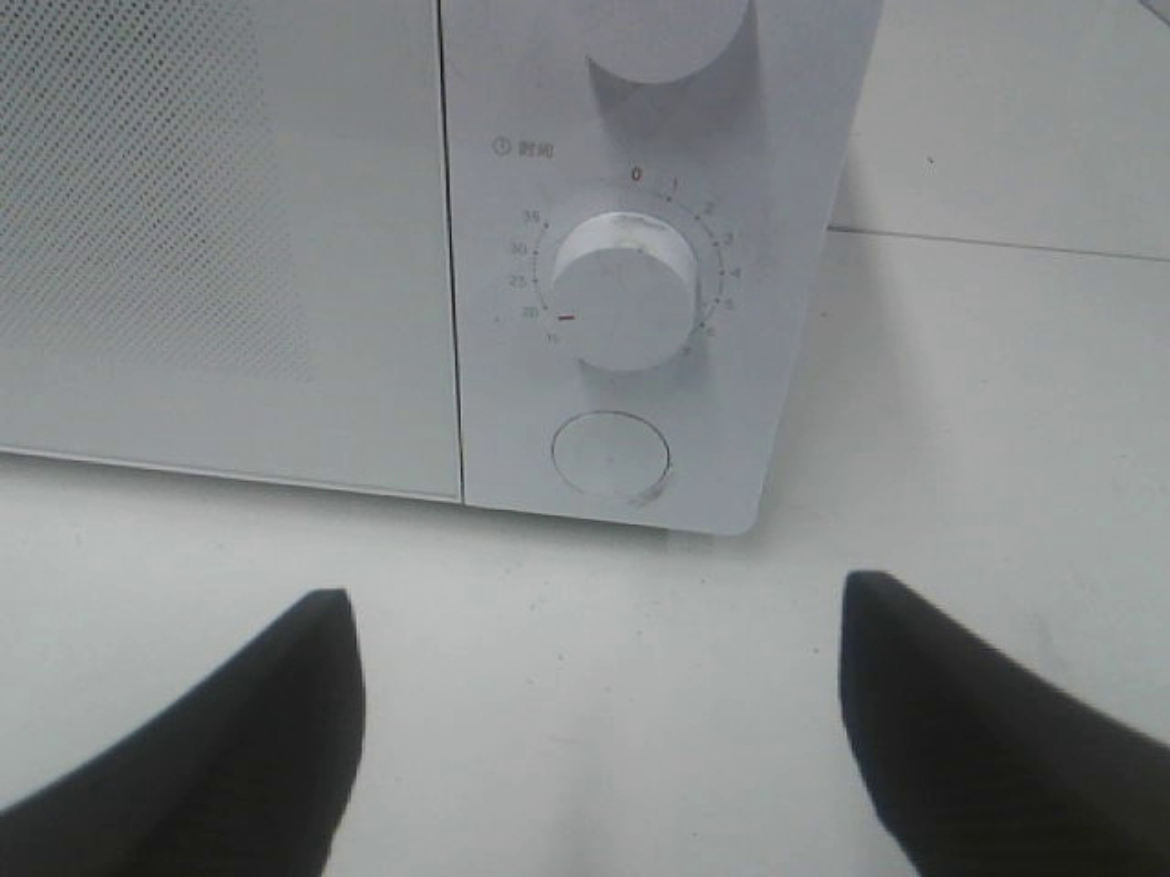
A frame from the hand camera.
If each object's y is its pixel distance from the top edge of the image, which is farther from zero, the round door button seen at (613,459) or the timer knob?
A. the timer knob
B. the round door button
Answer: B
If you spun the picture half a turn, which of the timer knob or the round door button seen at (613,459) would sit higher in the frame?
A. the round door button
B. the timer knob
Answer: A
